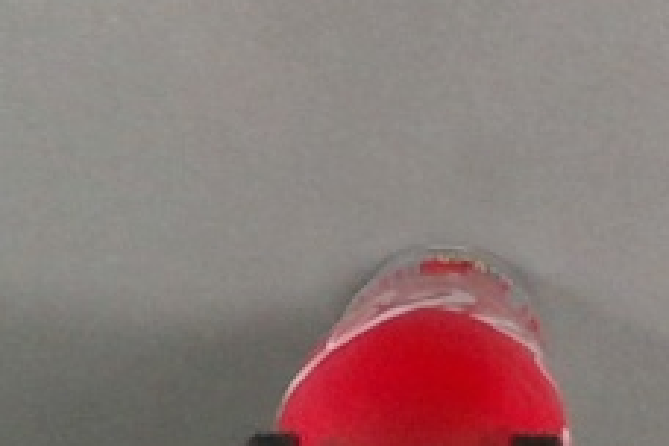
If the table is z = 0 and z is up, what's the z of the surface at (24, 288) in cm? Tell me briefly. Its height is 0.0 centimeters.
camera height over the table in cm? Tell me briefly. It's 30.3 centimeters up.
